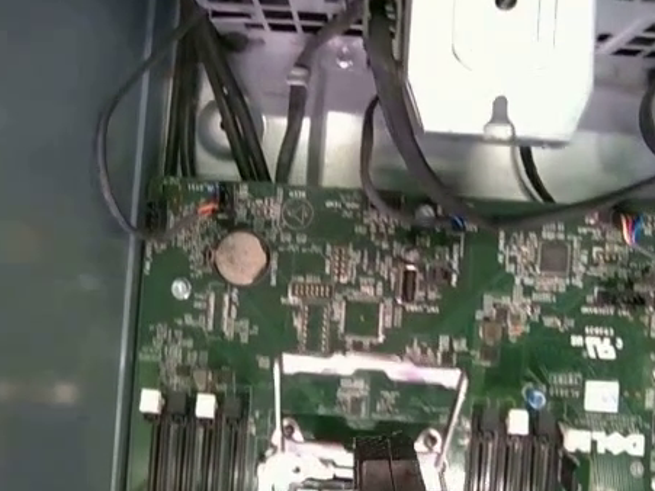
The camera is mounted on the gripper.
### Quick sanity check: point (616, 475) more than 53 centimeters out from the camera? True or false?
False.

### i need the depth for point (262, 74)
24.6 centimeters.

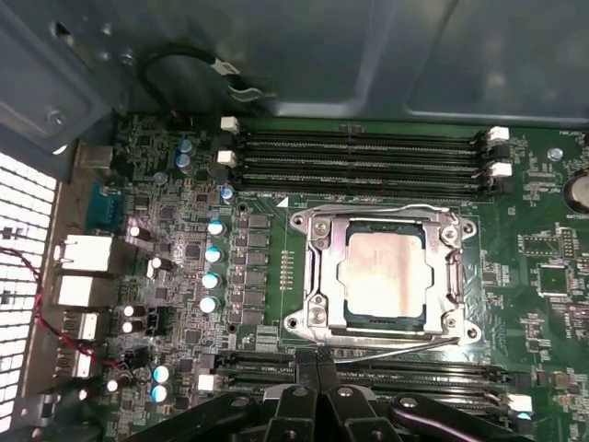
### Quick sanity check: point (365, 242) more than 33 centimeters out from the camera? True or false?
False.

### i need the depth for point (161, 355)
19.2 centimeters.

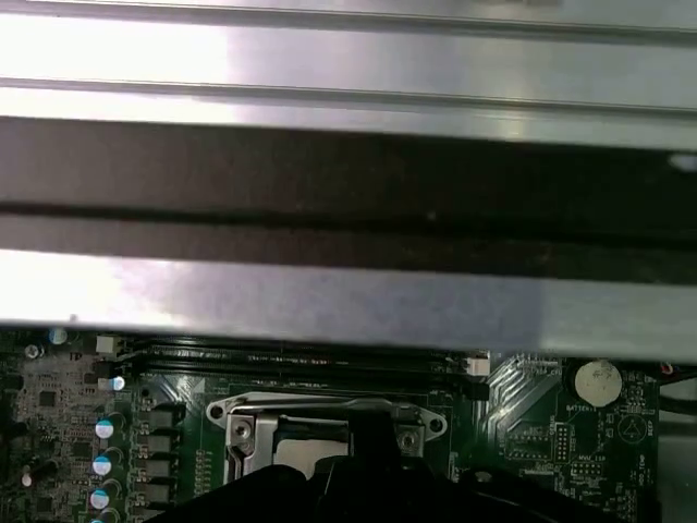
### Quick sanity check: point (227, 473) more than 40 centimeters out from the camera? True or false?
False.

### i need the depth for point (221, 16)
21.6 centimeters.

